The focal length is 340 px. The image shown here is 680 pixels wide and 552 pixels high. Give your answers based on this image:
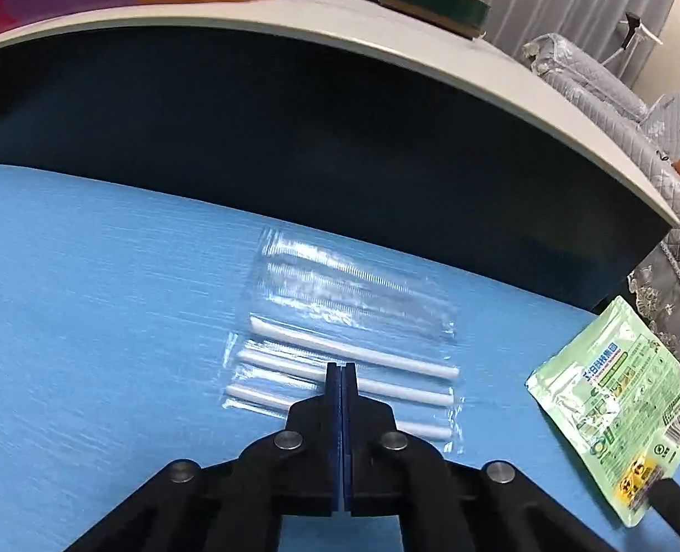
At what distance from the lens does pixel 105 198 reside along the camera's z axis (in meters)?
0.152

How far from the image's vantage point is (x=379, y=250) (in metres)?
0.176

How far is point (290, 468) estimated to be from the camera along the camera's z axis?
0.071 metres

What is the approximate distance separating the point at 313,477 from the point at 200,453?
5.1 centimetres

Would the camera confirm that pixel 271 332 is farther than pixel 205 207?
No

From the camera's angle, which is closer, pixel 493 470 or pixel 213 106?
pixel 493 470

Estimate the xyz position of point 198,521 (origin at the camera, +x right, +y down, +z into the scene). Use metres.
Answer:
(-0.030, 0.051, 0.054)

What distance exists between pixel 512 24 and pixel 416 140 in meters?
1.979

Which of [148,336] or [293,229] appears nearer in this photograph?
[148,336]

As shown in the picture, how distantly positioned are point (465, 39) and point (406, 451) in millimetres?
414

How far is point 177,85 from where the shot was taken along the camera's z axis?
0.125 metres

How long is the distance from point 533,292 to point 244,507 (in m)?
0.202

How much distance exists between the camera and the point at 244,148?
14.8 cm

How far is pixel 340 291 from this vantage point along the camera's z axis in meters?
0.153

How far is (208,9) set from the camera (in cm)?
10.7

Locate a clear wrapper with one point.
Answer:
[342,335]

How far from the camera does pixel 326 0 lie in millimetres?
201

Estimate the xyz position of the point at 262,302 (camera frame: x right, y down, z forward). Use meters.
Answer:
(-0.032, 0.011, 0.140)
